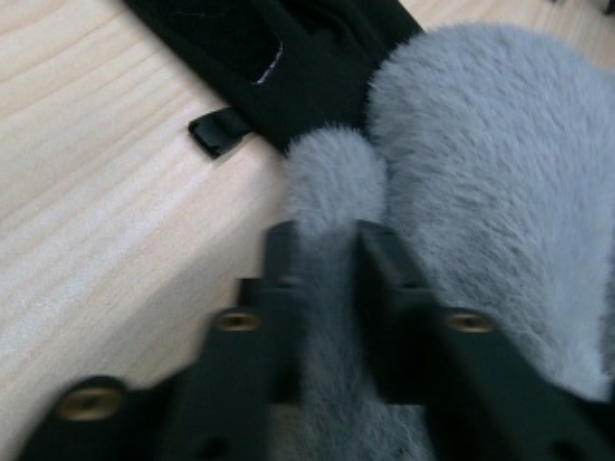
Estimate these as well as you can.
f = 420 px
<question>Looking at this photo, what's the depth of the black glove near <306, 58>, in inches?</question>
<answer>5.3 inches</answer>
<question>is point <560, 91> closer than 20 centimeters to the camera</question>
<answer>yes</answer>
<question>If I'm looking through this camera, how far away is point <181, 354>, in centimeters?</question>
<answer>10.5 centimeters</answer>
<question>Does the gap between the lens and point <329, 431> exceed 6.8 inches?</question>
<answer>no</answer>
